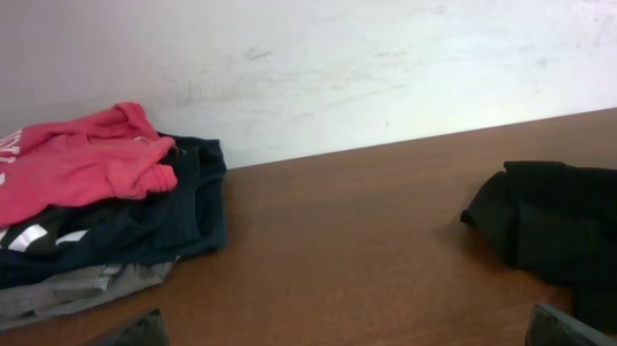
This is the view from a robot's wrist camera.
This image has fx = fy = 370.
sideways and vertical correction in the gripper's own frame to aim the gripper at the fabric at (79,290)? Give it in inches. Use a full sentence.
To line the gripper up with the fabric at (79,290) in its own frame, it should move 10.1in to the left and 6.4in down.
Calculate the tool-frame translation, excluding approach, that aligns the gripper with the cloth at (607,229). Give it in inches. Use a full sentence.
The in-plane displacement from the gripper axis to the cloth at (607,229) amounts to 9.6in to the right and 4.4in down.
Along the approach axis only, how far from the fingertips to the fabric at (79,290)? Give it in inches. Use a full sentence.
Moving straight along its axis, the tool tip reaches the level of the fabric at (79,290) after 7.9in.
